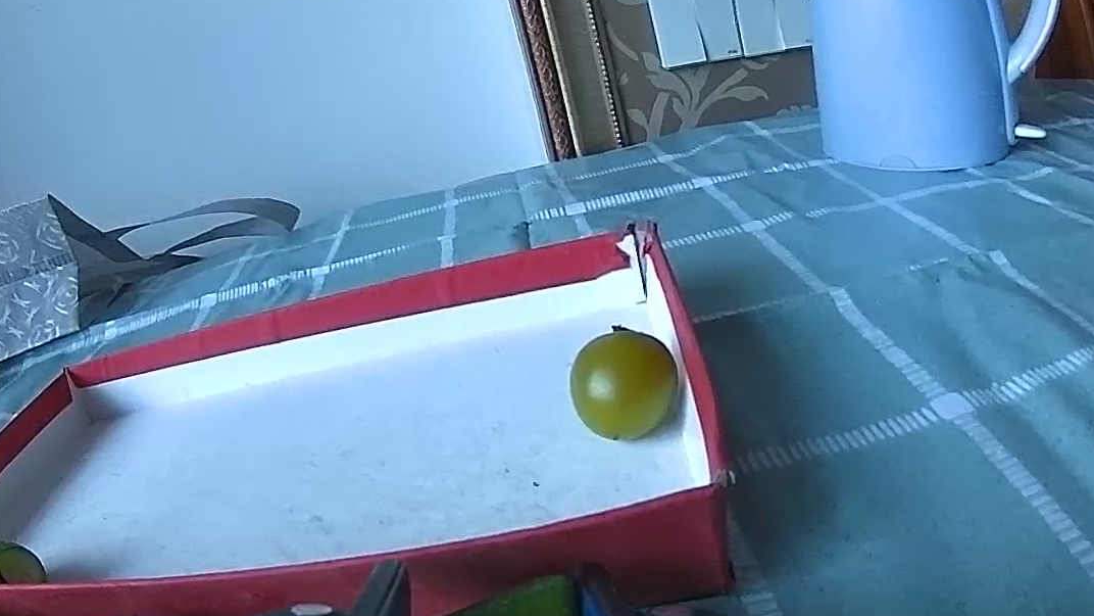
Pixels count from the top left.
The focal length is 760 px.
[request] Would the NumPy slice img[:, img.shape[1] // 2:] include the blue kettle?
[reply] yes
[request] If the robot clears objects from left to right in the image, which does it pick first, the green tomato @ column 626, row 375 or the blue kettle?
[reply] the green tomato
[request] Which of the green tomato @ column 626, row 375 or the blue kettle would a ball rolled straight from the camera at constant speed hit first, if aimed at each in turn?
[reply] the green tomato
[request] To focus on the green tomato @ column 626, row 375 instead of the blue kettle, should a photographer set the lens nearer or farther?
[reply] nearer
